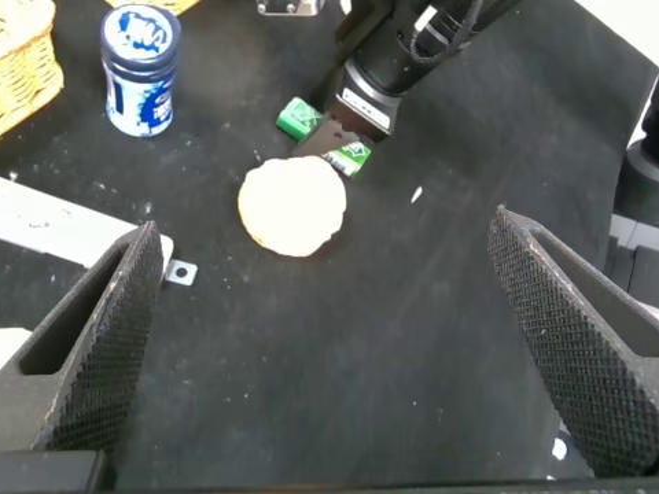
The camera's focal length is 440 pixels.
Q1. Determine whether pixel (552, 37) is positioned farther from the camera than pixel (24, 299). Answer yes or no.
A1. yes

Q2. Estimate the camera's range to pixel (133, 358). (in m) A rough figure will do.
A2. Pixel (133, 358) sits about 0.10m away.

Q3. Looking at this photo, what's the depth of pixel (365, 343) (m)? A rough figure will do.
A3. 0.34m, roughly.

